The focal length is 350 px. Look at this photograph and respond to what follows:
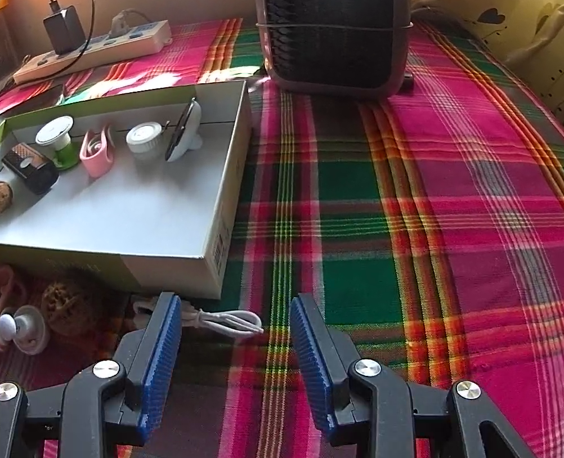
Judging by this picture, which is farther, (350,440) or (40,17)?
(40,17)

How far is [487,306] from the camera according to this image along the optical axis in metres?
0.147

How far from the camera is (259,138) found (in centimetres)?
23.8

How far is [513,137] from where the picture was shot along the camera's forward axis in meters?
0.233

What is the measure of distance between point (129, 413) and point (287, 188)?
0.159 m

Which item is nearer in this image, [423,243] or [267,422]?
[267,422]

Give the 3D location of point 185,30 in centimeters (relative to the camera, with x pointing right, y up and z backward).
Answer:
(-13.3, 29.0, -43.2)

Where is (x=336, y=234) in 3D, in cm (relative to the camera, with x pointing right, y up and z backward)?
(2.9, -0.3, -18.1)

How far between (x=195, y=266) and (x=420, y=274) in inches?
4.23

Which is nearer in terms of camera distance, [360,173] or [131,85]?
[360,173]

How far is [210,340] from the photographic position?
0.146 meters

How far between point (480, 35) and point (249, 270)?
497 mm

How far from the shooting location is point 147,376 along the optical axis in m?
0.075

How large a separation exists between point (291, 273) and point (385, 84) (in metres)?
0.165

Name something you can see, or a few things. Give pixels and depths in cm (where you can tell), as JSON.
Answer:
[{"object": "white cable", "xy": [224, 319]}, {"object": "grey fan heater", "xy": [334, 18], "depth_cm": 21.0}, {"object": "white earbud", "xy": [22, 328], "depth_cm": 12.7}, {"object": "pink ear hook", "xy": [2, 305], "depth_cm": 13.8}, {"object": "shallow green box", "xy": [78, 257], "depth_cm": 13.8}]

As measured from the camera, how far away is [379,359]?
137 mm

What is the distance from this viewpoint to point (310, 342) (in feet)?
0.307

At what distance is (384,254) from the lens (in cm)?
17.0
